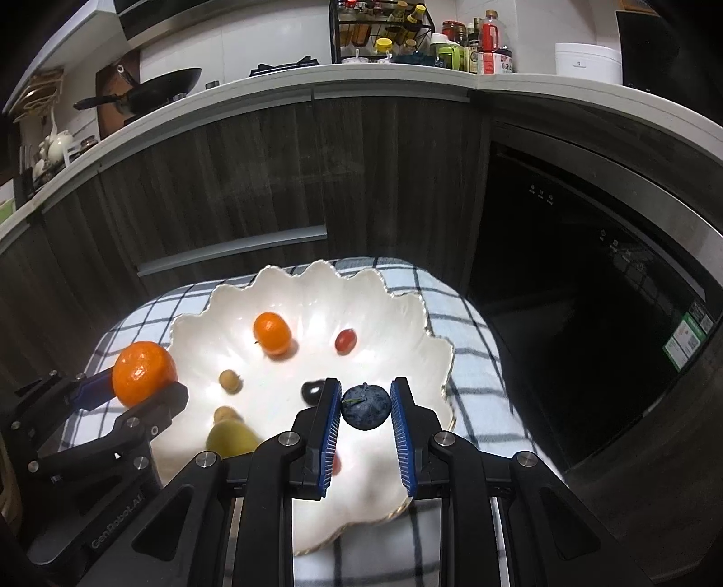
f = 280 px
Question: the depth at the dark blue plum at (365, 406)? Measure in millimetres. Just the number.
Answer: 107

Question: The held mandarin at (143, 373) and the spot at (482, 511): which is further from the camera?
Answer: held mandarin at (143, 373)

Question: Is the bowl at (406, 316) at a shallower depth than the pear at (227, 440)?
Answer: no

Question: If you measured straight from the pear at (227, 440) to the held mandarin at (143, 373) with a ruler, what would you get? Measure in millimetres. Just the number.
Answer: 91

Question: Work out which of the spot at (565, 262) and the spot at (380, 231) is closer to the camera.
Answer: spot at (565, 262)

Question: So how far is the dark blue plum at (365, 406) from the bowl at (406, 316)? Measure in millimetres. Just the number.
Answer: 159

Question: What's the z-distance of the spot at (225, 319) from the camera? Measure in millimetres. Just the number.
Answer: 293

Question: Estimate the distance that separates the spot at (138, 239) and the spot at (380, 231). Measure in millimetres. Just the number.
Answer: 675

